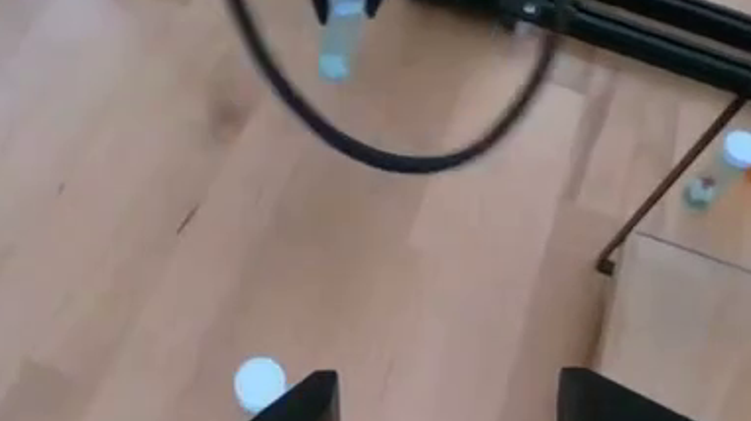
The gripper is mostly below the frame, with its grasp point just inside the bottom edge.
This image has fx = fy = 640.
With respect to the gripper tips, the lateral displacement of the small bottle at 740,156 is 226 mm right.
By my estimate, the small bottle at 740,156 is 433 mm from the camera.
